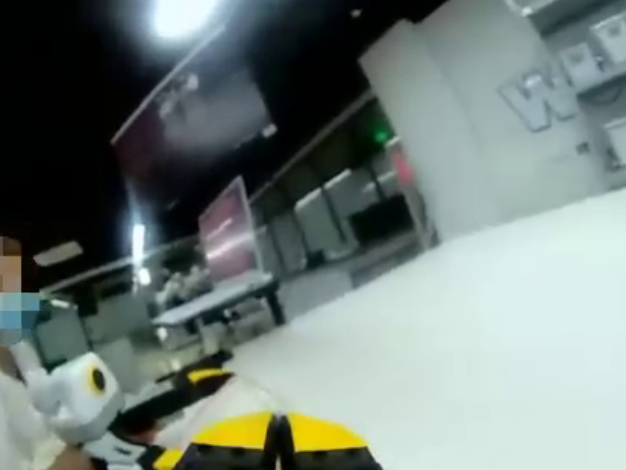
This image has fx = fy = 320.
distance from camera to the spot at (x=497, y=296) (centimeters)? 41 cm.
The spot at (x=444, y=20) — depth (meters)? 2.20 m.
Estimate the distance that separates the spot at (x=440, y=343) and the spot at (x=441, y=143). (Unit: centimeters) 257 cm.
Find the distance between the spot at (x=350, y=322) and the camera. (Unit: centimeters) 61 cm.
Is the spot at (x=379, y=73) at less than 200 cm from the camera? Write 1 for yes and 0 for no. 0
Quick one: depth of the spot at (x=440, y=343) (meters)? 0.35 m.
